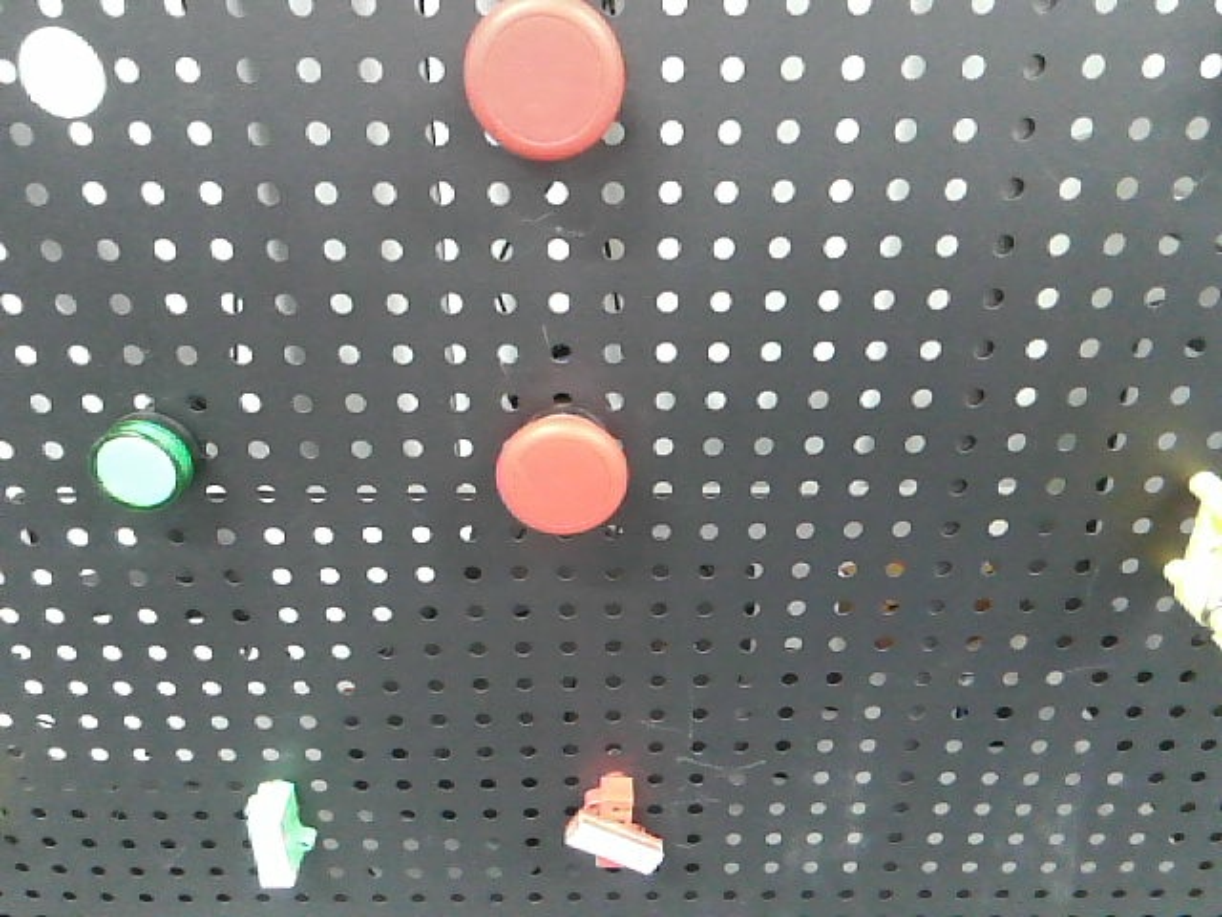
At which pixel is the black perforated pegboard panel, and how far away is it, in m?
(896, 325), 0.279 m
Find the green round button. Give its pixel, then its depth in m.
(134, 463), 0.282 m
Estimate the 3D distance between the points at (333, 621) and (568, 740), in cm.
9.6
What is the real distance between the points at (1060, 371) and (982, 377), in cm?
2.4
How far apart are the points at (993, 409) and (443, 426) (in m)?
0.172
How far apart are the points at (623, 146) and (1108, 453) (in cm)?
18.2
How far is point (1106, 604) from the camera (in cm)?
32.7
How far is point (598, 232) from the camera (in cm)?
26.6
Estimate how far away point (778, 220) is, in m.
0.264
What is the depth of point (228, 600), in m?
0.320
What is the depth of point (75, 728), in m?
0.346
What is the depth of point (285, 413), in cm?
29.0
